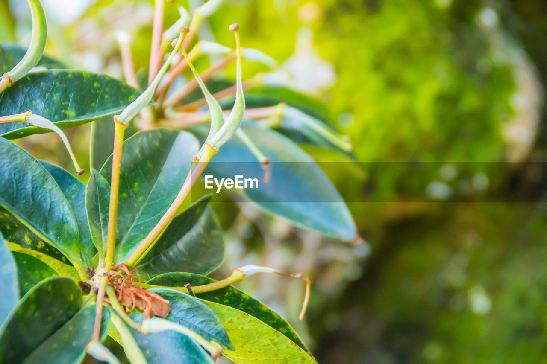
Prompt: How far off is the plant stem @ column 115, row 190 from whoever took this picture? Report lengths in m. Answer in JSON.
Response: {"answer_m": 0.147}

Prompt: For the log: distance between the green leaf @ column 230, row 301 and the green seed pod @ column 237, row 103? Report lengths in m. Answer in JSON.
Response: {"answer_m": 0.069}

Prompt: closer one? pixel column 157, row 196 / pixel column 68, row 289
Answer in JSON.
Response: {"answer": "pixel column 68, row 289"}

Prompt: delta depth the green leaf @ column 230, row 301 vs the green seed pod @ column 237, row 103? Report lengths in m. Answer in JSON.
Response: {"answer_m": 0.026}

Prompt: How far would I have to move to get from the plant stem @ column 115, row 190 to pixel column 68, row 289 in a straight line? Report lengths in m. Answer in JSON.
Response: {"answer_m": 0.033}

